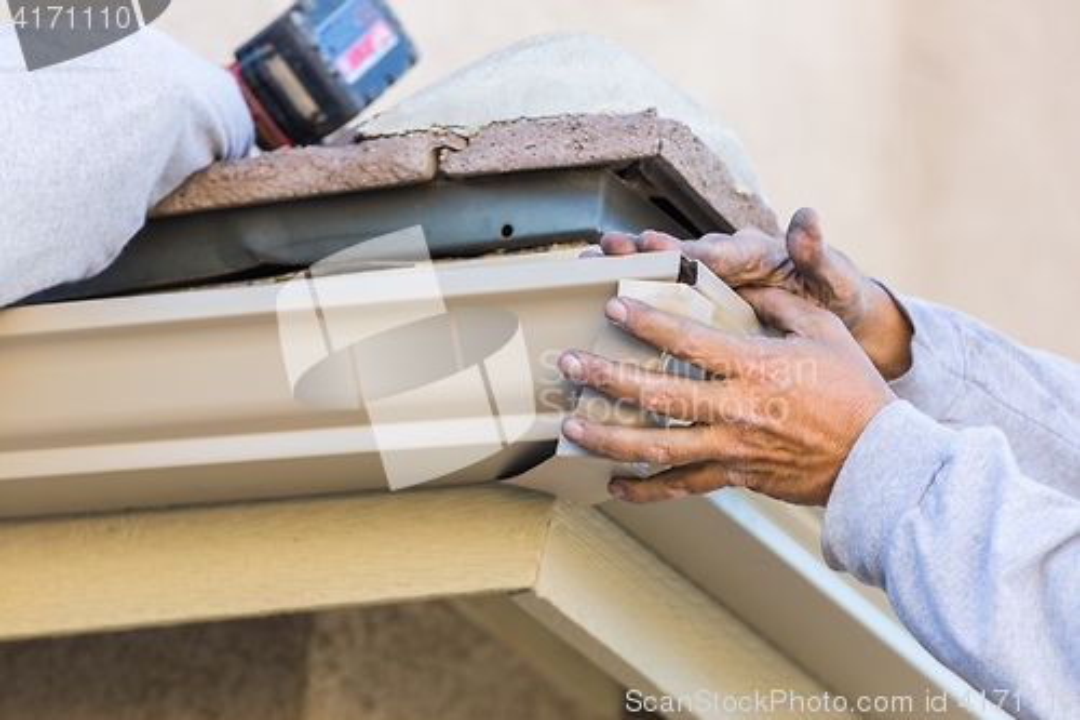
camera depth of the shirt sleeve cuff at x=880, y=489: 24.3 inches
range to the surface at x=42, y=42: 24.9 inches
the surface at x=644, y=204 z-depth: 28.5 inches
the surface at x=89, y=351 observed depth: 24.4 inches
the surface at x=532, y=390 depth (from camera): 24.3 inches
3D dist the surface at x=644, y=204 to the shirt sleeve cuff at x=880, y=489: 8.7 inches
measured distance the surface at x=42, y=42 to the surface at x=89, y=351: 6.5 inches
